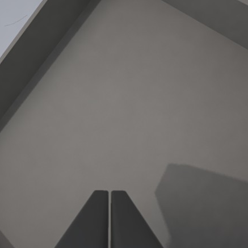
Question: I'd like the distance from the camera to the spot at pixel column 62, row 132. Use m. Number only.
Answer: 0.136

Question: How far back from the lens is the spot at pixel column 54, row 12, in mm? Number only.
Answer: 127

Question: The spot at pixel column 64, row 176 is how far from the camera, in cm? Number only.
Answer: 13.2

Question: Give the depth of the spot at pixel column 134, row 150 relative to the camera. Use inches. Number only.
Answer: 5.0

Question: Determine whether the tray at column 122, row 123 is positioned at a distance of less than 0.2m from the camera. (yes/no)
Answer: yes

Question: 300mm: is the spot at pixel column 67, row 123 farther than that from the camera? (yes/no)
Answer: no

